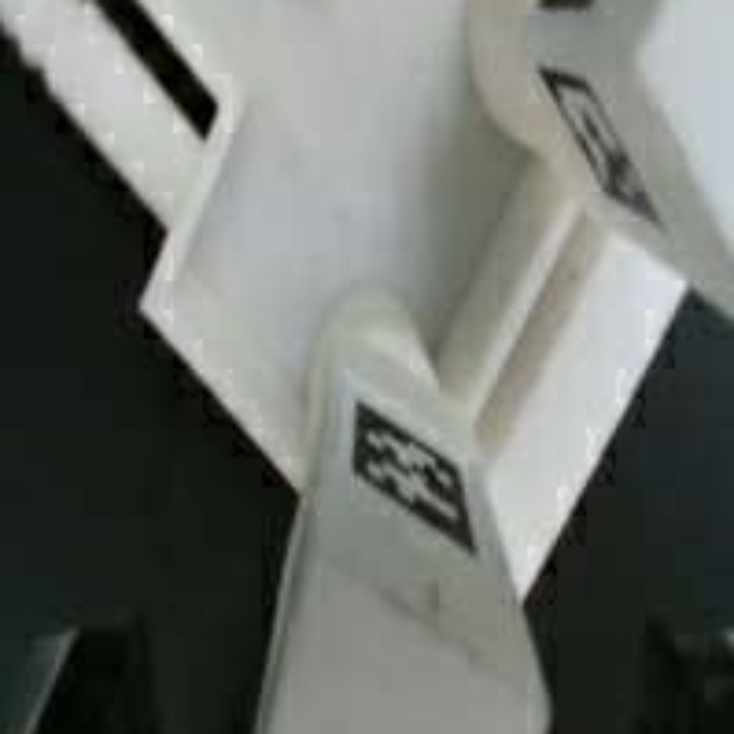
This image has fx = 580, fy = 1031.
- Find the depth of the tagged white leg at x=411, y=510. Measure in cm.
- Around 8.5 cm
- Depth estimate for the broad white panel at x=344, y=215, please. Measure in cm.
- Around 15.3 cm
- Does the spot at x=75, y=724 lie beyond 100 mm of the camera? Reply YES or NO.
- NO
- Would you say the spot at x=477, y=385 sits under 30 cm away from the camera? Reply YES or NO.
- YES
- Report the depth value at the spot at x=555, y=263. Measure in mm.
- Around 138 mm
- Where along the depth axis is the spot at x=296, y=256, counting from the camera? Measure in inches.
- Around 6.0 in
